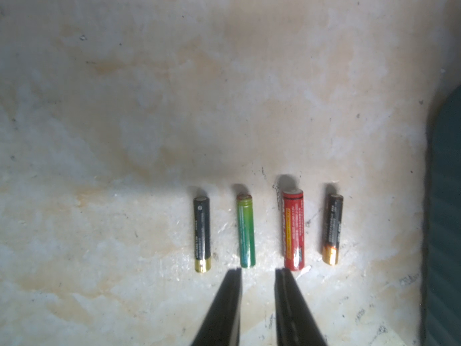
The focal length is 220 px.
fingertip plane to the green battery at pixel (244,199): 48 millimeters
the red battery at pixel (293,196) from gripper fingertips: 50 millimeters
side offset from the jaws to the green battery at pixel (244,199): 12 millimeters to the left
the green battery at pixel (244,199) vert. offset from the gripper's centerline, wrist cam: 2 millimeters up
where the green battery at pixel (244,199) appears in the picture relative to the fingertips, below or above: above
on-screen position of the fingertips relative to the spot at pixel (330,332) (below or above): above
